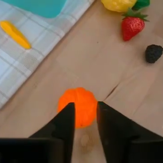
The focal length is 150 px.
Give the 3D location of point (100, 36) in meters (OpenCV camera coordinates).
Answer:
(0.029, -0.070, 0.234)

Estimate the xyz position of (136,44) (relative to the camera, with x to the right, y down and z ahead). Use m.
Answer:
(0.085, -0.058, 0.238)

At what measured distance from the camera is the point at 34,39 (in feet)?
0.707

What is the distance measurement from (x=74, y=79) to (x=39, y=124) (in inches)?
3.06

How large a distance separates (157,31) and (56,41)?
164 millimetres

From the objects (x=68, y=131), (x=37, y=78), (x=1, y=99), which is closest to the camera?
(x=68, y=131)

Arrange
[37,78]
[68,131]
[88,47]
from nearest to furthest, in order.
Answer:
[68,131], [37,78], [88,47]

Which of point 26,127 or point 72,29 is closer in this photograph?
point 26,127

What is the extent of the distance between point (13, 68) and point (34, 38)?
0.056 meters

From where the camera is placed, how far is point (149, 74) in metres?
0.227

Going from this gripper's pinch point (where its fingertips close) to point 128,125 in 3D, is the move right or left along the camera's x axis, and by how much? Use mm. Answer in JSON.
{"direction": "right", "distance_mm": 21}

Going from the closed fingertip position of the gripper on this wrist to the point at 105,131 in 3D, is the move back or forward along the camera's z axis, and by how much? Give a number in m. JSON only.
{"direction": "back", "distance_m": 0.042}

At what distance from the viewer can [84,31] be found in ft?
0.766

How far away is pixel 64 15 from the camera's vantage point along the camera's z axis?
23.1cm

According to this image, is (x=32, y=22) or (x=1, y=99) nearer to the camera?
(x=1, y=99)

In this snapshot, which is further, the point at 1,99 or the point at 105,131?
the point at 1,99

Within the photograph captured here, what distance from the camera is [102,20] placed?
242mm

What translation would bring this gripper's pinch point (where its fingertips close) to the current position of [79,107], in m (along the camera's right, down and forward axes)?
(-0.004, 0.010, 0.058)

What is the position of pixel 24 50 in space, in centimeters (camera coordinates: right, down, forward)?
(-8.3, -4.5, 20.6)

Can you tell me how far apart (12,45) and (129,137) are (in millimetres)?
206

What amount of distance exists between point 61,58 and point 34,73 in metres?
0.046

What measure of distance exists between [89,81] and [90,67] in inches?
0.85

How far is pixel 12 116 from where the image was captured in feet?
0.609

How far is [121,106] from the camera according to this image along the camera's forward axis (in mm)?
208

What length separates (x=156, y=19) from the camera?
25.4 centimetres

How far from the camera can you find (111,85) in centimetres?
21.5

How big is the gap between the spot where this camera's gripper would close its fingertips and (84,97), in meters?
0.064
